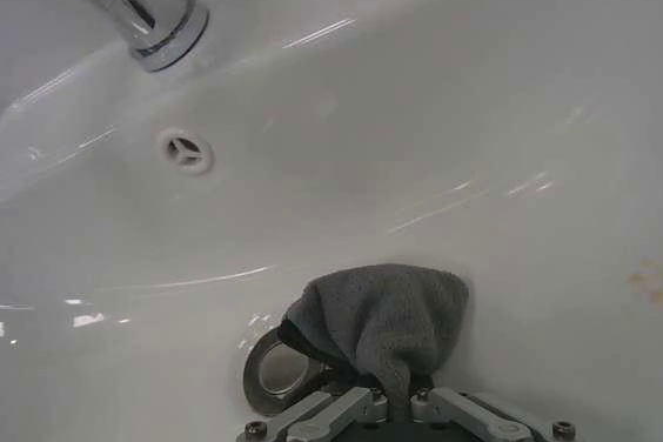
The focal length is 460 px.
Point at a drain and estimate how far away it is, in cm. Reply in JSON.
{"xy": [186, 151], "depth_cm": 25.4}
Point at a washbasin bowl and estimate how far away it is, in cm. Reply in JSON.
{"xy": [518, 144], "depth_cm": 21.6}
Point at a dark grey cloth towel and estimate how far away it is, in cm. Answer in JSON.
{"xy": [388, 320], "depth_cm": 18.6}
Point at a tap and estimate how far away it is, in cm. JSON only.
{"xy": [160, 24], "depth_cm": 24.4}
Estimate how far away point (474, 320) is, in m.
0.22
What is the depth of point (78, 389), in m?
0.35
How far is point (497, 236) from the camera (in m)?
0.23
